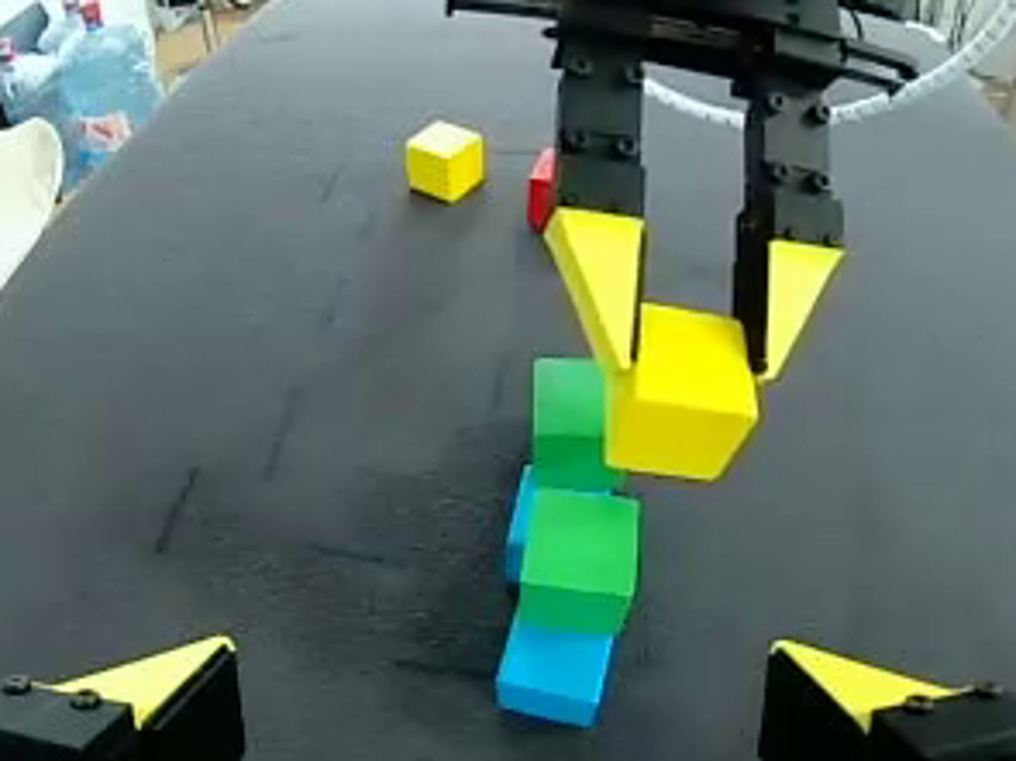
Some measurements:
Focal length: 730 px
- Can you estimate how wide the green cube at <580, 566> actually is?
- Just about 2.9 cm.
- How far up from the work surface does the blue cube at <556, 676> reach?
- It's 3.2 cm tall.
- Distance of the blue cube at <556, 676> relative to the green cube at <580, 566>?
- I'd say 3.6 cm.
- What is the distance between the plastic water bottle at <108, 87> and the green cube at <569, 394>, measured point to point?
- Close to 198.4 cm.
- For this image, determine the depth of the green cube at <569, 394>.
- I'd estimate 22.6 cm.
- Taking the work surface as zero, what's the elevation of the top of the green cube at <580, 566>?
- Its top is 5.8 cm up.
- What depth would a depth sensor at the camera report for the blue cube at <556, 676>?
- Its depth is about 19.6 cm.
